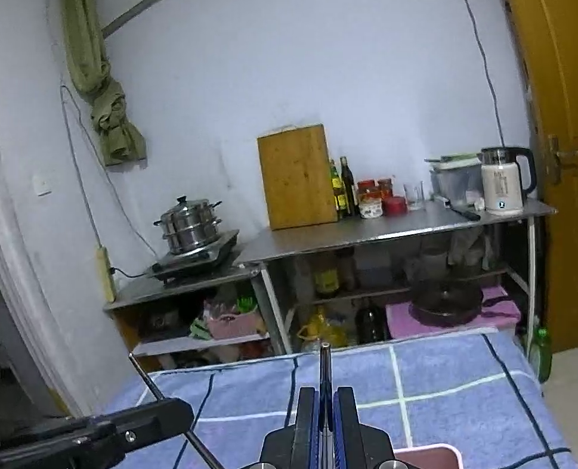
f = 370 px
Work out how far pixel (241,140) is from pixel (480,268). (Unit: metres) No need to be exact. Leave out the unit.
Answer:
1.2
If I'm looking through this camera, how far away is pixel (480,268) in metres? No need to be exact. Leave out the unit.
Answer:
1.5
In this picture, how far from the camera is pixel (443,77) in metres? No need to be exact. Leave out the unit.
Answer:
1.4
